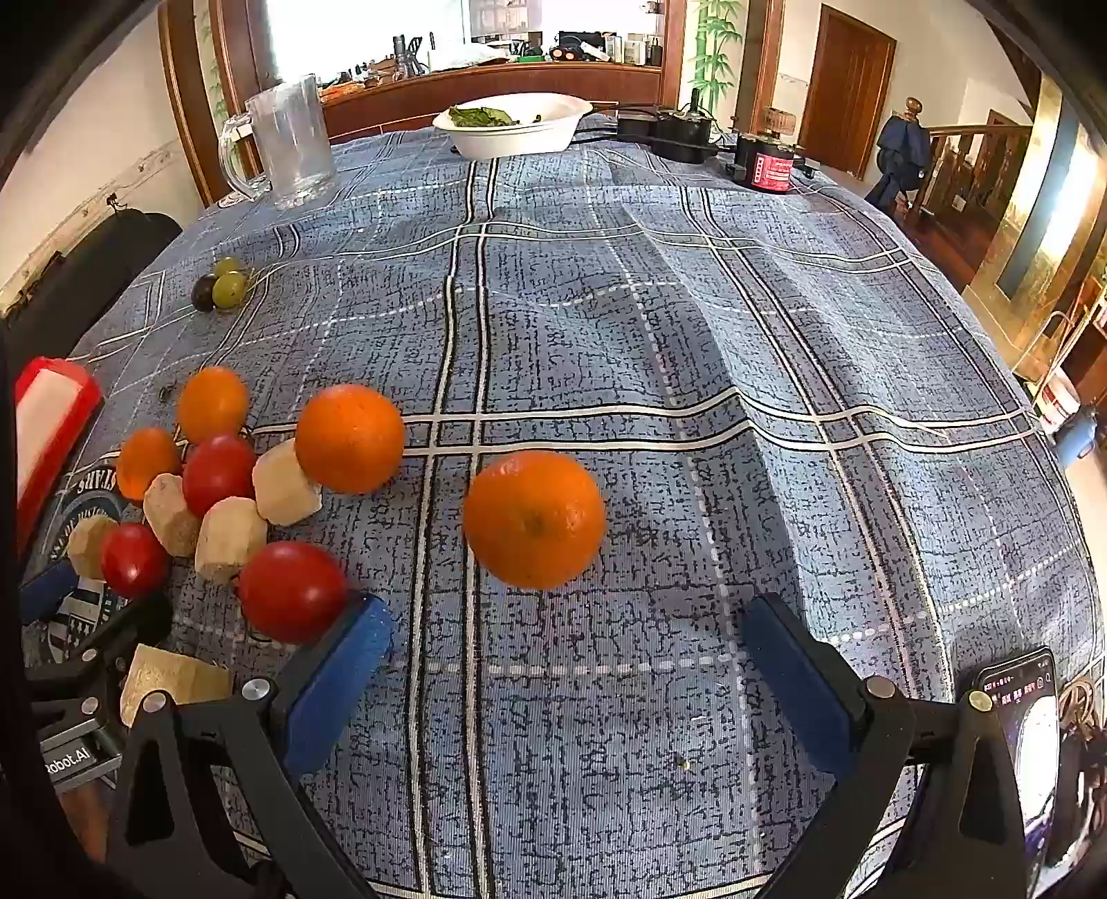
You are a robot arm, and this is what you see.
### Does the white bowl located at (559, 110) lie farther from the camera than the orange located at (532, 513), or closer to it?
farther

### Based on the photo, is the orange located at (532, 513) too wide to grip with fingers that open to 7 cm? Reply YES or NO.
NO

### To drag the white bowl located at (559, 110) across to the orange located at (532, 513), does it go up or down in the image?
down

